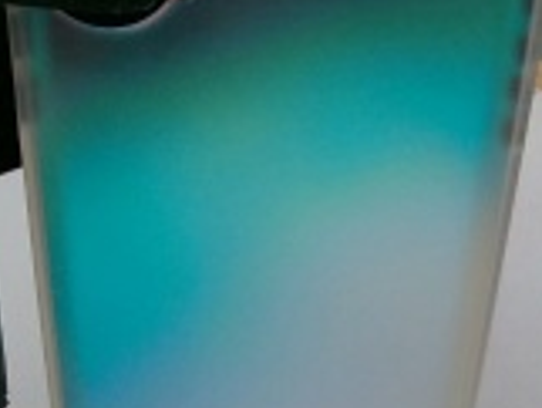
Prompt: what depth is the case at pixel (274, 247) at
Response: 9.2 centimeters

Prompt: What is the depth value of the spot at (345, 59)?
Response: 8.3 centimeters

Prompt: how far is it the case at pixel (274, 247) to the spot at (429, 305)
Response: 2.3 centimeters

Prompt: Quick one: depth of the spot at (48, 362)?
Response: 9.7 centimeters

